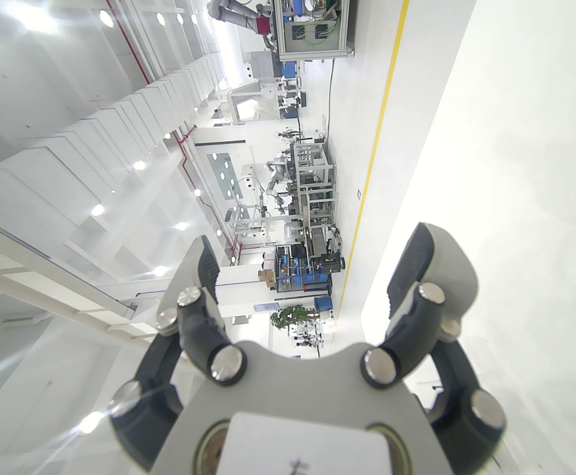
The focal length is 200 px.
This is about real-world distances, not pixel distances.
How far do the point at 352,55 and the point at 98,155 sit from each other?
4.397m

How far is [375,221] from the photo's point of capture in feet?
7.805

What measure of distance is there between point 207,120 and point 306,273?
6408 millimetres

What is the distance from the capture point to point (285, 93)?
23.397 ft

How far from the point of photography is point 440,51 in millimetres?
1174

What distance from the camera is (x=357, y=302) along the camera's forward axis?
138.33 inches

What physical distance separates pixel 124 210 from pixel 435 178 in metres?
5.867

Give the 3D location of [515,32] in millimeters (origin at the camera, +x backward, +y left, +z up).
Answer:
(-204, -217, 196)

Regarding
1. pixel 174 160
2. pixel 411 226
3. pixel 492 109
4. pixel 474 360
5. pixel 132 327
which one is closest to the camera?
pixel 492 109

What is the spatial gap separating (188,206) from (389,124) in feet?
22.313

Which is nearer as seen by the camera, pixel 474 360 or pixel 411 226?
pixel 474 360

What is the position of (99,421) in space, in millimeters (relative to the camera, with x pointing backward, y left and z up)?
(-3816, 3971, -3855)

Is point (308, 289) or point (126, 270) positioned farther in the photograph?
point (308, 289)

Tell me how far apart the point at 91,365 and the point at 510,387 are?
20.417ft

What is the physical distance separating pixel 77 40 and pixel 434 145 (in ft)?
22.318

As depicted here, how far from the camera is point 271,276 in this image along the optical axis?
6027 mm

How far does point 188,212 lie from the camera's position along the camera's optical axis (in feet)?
21.943

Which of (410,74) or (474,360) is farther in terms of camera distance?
(410,74)

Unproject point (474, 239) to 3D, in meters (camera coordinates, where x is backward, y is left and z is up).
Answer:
(-0.264, -0.223, -0.024)

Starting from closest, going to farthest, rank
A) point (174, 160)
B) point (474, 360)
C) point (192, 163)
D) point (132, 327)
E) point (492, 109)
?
point (492, 109) < point (474, 360) < point (132, 327) < point (174, 160) < point (192, 163)

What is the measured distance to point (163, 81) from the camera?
4.773 metres

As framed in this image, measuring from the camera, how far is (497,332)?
0.781 ft

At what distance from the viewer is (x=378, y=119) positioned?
6.716 feet
